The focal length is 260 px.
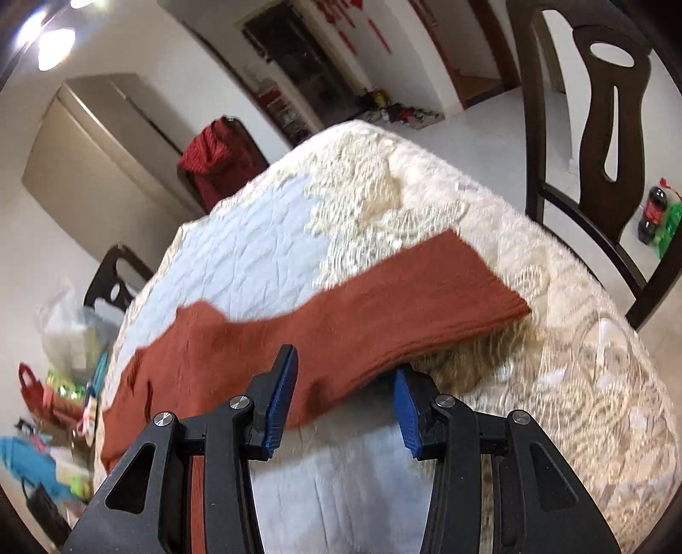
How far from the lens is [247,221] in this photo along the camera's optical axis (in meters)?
0.337

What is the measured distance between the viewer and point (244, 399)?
78 millimetres

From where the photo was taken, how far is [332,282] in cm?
17.5

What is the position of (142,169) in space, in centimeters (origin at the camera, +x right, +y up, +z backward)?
(-81.1, 48.1, -77.6)

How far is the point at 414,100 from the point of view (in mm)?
1981

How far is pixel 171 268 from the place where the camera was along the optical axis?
1.493 feet

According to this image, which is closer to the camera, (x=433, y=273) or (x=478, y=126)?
(x=433, y=273)

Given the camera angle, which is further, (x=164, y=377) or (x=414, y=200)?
(x=164, y=377)

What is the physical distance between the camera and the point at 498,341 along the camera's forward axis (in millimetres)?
100

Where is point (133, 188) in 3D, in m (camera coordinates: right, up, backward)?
(-0.878, 0.420, -0.806)

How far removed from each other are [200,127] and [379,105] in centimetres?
202.6

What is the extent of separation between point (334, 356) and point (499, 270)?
0.097 m

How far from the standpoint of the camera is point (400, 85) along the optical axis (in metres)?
1.946

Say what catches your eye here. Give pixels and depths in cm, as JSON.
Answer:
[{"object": "cover", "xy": [256, 256], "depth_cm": 26.0}]

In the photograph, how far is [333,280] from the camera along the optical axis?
176mm

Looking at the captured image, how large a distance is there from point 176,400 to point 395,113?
2760 millimetres

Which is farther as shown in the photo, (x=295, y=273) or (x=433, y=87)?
(x=433, y=87)

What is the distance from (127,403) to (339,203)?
38.2cm
